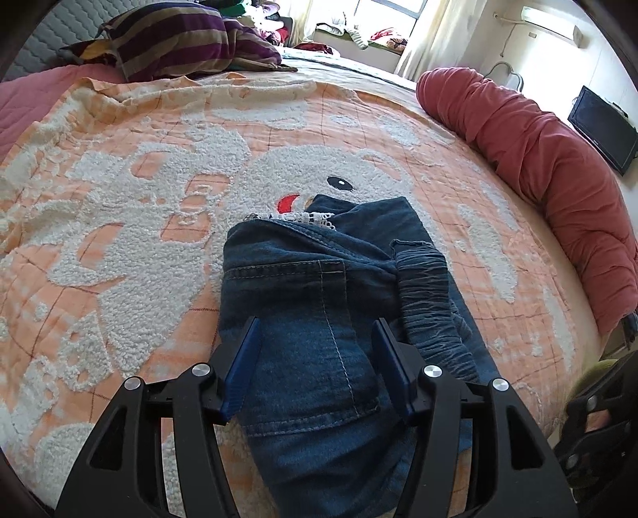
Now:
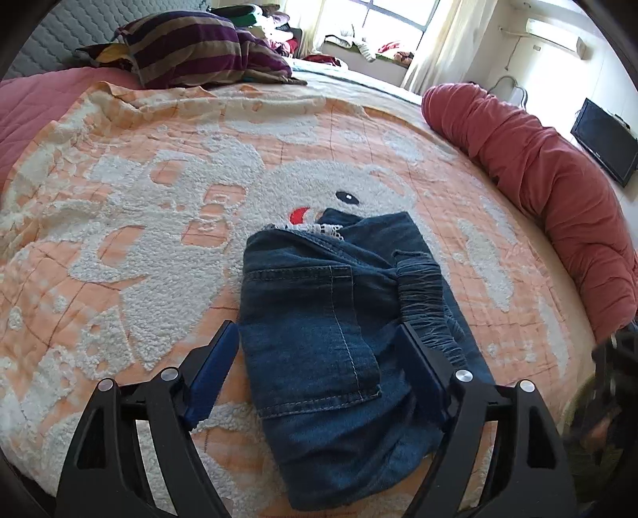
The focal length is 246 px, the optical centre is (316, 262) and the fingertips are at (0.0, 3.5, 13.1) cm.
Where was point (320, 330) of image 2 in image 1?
[309, 336]
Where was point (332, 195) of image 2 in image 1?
[323, 181]
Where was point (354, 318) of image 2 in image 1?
[348, 321]
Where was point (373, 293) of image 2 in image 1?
[370, 291]
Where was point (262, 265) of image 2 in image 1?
[242, 261]
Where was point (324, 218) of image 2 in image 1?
[314, 205]
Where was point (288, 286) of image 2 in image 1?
[271, 284]
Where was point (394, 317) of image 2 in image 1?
[394, 318]
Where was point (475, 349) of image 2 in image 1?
[482, 346]
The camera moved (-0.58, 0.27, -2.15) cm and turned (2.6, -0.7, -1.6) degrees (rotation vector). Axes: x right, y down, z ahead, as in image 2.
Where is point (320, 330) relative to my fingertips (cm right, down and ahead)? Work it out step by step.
Match in image 1: (309, 336)
Lens distortion: small
With the camera's turn undone = (309, 336) rotated by (-2.6, 0.7, 1.6) degrees = (310, 348)
Disparity in y = 348 − 330 = 18 px
Pixels from centre = 348 − 262 = 86 px
Depth = (focal length × move down − pixels from centre × move ahead) ÷ disparity = (246 × 0.27 − 86 × (-2.15)) ÷ 18 = (66.42 − (-184.9)) ÷ 18 = 251.32 ÷ 18 = 14.0 cm
Right of the camera = (x − centre x) × depth ÷ focal length = (320 − 316) × 14.0 ÷ 246 = 0.2 cm
Down from the camera = (y − centre y) × depth ÷ focal length = (330 − 262) × 14.0 ÷ 246 = 3.9 cm
From the fingertips = (right, down, depth) − fingertips = (0.2, 3.9, 14.0) − (0.0, 3.5, 13.1) = (0.2, 0.4, 0.9) cm
Is that point where the fingertips would close? maybe
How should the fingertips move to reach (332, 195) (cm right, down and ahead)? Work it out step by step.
Match in image 1: (323, 181)
Lens distortion: small
With the camera's turn undone = (323, 181) rotated by (-2.6, 0.7, 1.6) degrees = (328, 193)
Disparity in x = 328 − 332 = -4 px, too small to triangulate
Depth ≈ 30.4 cm
Right of the camera ≈ 2.0 cm
Down from the camera ≈ -8.5 cm
From the fingertips = (right, down, depth) − fingertips = (2.0, -8.5, 30.4) − (0.0, 3.5, 13.1) = (2.0, -12.0, 17.3) cm
Is that point where the fingertips would close? no
